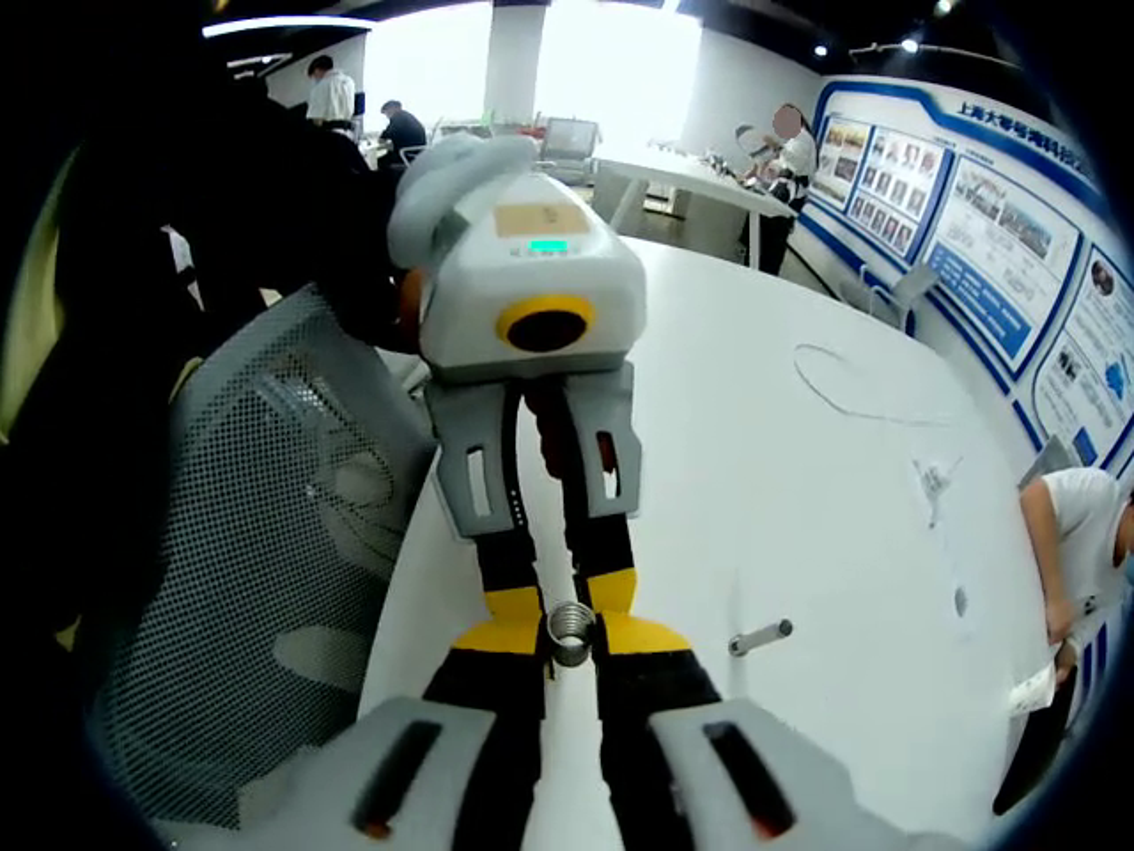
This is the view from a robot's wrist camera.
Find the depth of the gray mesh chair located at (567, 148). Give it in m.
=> 2.483 metres
